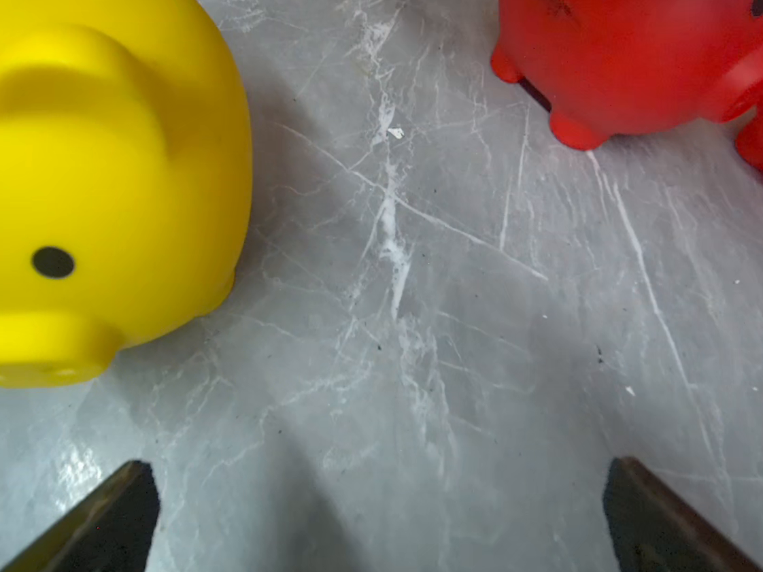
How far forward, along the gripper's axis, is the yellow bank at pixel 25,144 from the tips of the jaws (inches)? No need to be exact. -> Around 1 inch forward.
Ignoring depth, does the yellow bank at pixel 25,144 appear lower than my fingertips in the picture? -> No.
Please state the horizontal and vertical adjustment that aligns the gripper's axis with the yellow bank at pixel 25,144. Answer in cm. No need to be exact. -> To center the yellow bank at pixel 25,144 on the tool axis, the gripper moves 7 centimeters left and 6 centimeters up.
